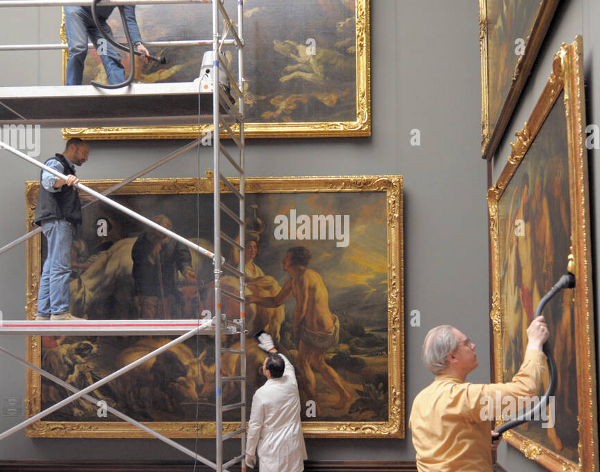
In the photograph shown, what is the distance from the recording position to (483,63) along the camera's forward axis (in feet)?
25.4

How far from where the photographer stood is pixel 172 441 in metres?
7.25

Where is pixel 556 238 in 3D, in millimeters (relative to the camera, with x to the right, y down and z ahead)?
(1293, 13, 3830)

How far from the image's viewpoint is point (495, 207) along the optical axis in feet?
22.0

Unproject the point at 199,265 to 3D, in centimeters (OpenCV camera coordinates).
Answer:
(-104, 31, 789)

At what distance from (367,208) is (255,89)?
176 centimetres

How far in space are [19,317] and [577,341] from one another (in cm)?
655

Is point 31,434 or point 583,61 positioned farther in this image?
point 31,434

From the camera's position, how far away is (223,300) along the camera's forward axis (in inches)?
294

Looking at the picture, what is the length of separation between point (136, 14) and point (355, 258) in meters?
3.58

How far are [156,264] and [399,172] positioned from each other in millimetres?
2756

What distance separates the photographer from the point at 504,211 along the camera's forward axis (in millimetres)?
6145

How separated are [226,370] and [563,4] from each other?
497cm

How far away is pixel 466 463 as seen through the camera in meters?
3.40

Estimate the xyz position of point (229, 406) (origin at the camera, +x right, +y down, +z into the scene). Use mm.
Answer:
(-670, 1615, 7200)

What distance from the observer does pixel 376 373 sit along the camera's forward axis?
7883 millimetres

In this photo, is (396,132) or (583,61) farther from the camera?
(396,132)

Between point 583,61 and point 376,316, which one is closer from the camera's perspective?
point 583,61

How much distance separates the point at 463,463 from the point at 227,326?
154 inches

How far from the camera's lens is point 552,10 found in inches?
159

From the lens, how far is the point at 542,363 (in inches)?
133
